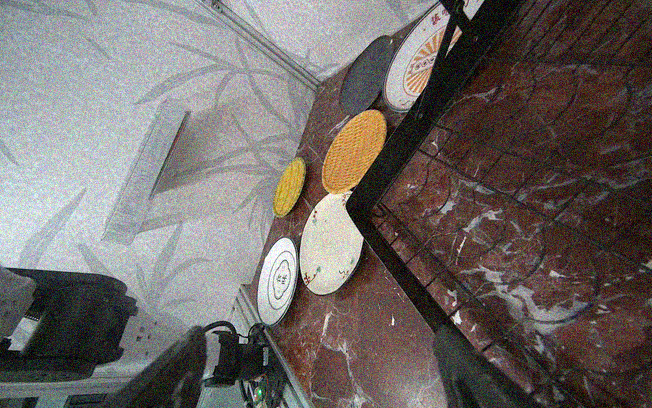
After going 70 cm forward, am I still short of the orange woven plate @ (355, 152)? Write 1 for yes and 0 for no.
0
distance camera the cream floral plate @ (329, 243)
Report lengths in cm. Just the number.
46.3
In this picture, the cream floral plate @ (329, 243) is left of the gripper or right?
right
